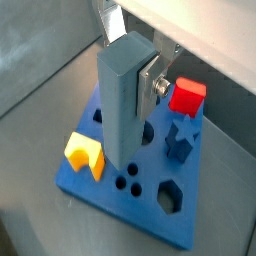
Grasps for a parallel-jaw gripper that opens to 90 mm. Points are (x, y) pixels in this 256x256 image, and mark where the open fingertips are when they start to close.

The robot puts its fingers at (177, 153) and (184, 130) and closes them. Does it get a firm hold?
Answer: No

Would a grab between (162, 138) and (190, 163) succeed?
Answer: Yes

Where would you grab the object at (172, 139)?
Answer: [[163, 128], [195, 154]]

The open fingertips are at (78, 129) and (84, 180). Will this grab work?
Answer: Yes

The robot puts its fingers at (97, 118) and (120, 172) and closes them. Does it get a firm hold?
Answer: No

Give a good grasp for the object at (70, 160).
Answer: [[63, 147], [111, 174]]

